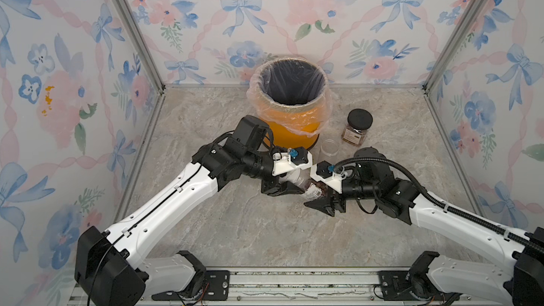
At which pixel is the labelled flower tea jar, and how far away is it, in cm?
(360, 119), 99.2 cm
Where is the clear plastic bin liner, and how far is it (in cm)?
(281, 90), 102.9 cm
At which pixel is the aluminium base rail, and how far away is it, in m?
(363, 296), 0.747 m
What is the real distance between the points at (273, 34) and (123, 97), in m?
0.589
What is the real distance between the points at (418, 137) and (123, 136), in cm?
108.8
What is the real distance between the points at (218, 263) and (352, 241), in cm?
39.7
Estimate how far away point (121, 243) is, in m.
0.411
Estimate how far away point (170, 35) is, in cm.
107.5
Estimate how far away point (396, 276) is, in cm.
76.8
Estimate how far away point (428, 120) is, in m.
1.125
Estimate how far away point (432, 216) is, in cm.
53.6
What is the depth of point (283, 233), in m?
0.849
